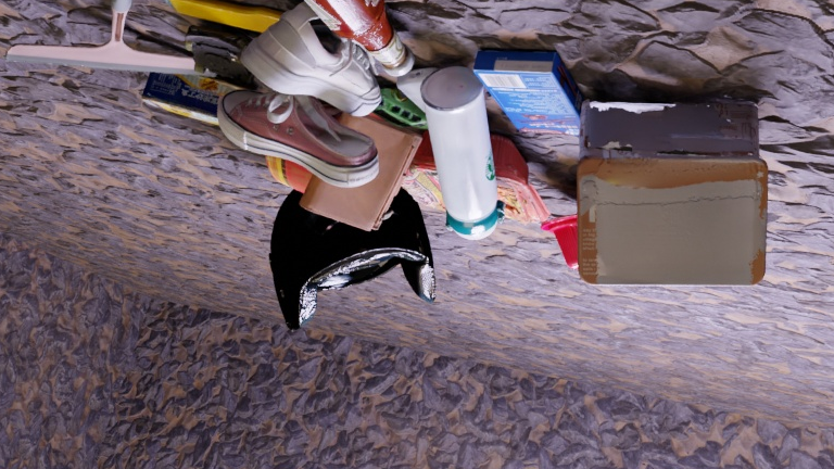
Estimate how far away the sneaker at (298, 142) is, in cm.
110.8
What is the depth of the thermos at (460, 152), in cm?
111.1
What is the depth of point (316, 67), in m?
0.994
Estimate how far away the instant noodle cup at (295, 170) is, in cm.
125.8
